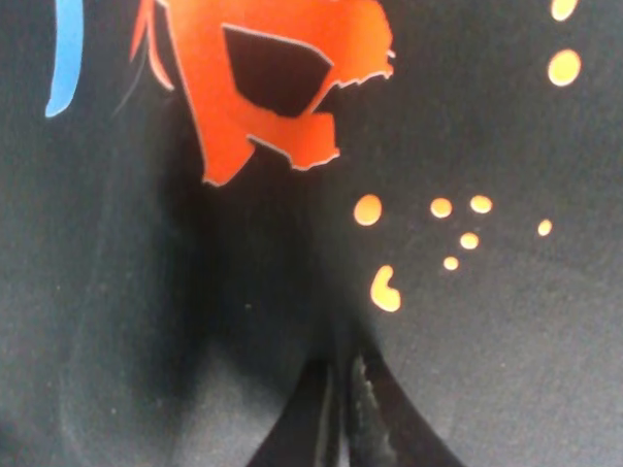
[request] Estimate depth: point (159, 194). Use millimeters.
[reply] 108
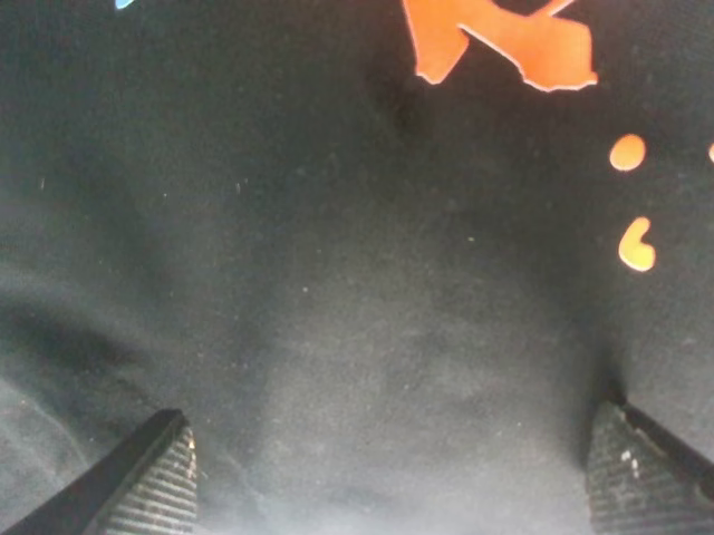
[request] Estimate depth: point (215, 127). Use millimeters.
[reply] 117
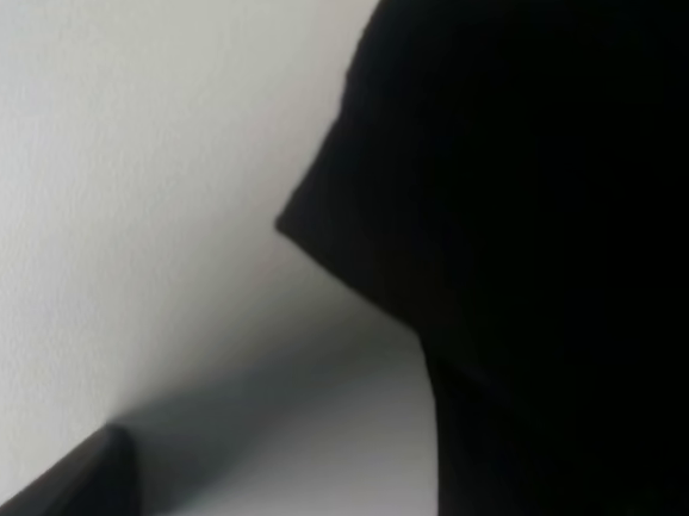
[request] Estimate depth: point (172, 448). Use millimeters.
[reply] 125
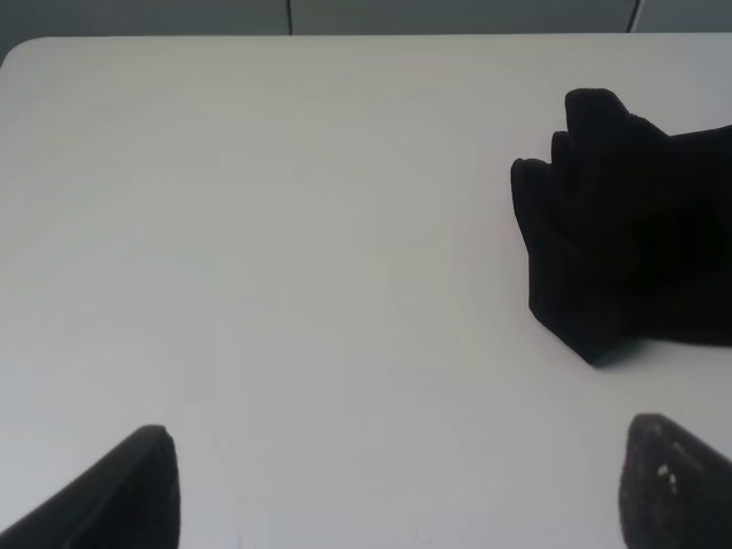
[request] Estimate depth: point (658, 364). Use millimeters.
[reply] 426
